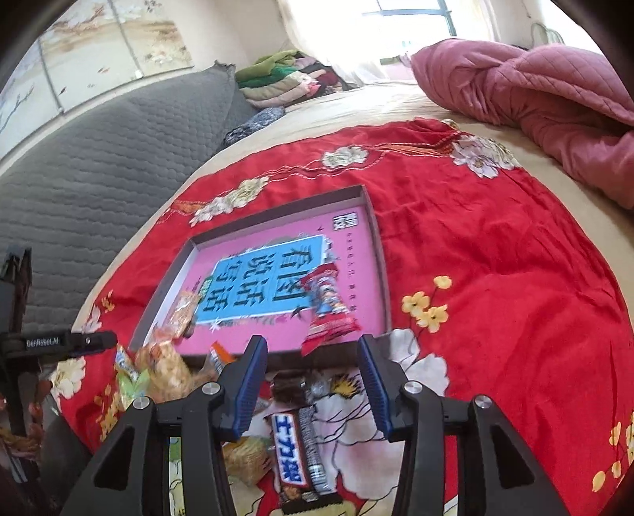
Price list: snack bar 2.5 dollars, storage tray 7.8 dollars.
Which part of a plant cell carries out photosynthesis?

The chloroplast

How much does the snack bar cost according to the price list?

2.5 dollars

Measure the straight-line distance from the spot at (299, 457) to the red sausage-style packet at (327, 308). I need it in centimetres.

10.3 centimetres

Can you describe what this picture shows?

A black gripper with two jaws reaches towards packaged snacks lying in and around a shallow box on a red floral cloth, with a grey padded headboard and a pink quilt nearby.

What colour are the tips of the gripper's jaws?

The tips of the gripper's jaws are blue.

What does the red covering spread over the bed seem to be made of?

Fabric

